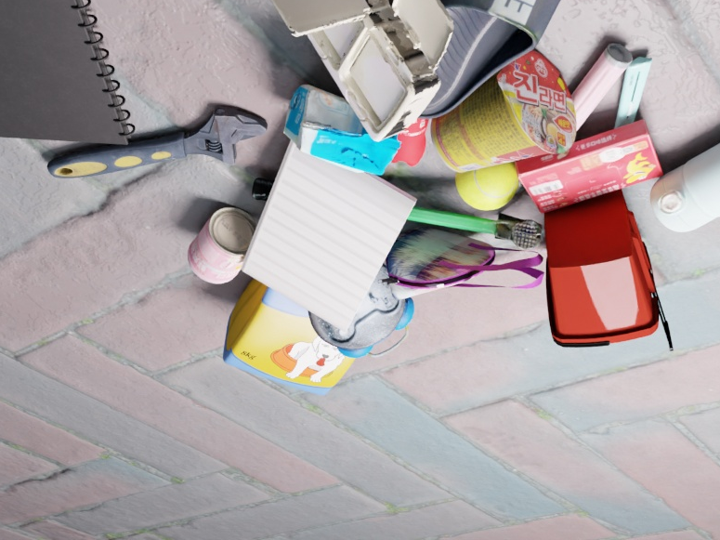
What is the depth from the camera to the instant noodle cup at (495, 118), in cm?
80.5
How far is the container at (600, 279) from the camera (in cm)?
95.0
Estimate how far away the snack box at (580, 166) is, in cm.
86.7
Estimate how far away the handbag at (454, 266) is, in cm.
93.6
